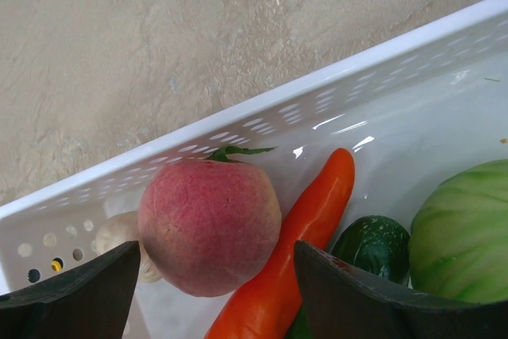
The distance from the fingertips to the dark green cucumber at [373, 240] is 7.5 cm.
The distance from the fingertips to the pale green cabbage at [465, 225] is 10.0 cm.
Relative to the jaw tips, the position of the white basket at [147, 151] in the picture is higher.
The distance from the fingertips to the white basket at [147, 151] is 5.7 cm.
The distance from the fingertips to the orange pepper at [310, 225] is 5.1 cm.
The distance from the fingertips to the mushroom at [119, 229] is 6.0 cm.
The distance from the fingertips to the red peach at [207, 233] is 1.9 cm.
